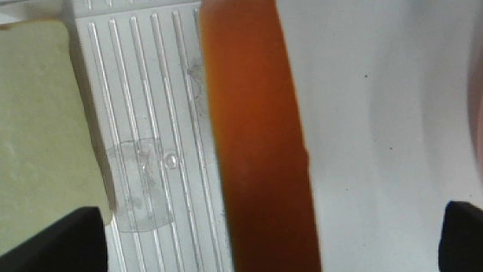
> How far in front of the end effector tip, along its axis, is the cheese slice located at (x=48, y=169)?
6.9 cm.
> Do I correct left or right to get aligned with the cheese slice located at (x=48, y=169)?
Left.
